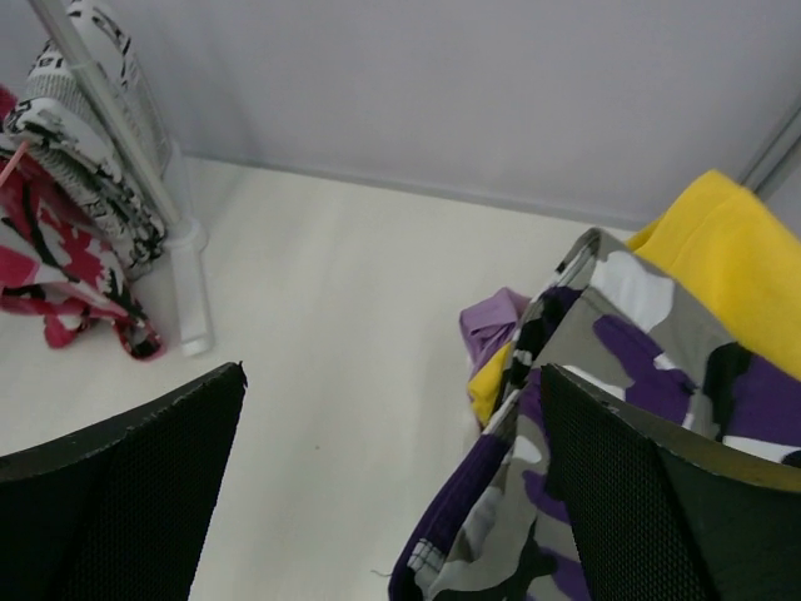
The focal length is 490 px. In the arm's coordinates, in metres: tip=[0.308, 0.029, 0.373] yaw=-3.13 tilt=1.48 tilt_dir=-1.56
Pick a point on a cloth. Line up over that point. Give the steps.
Cloth: at (54, 118)
Spot straight below the gripper: (397, 551)
Offset right in the picture ≈ -0.285 m
Offset up in the picture ≈ 0.291 m
Picture right, in the arm's axes = (cos(yaw), sin(yaw)) = (cos(-3.13), sin(-3.13)) = (-1.000, -0.012)
Picture up, in the arm's axes = (-sin(yaw), cos(yaw)) = (0.012, -1.000)
Move = offset right × picture right + offset up × picture up = -0.285 × (-1.000, -0.012) + 0.291 × (0.012, -1.000) = (0.288, -0.288) m
Target = tip + move = (0.308, 0.029) + (0.288, -0.288) = (0.596, -0.259) m
Distance to move = √(0.288² + (-0.288)²) = 0.407 m
Already lined up (within 0.02 m)? 0.407 ≥ 0.02, so no
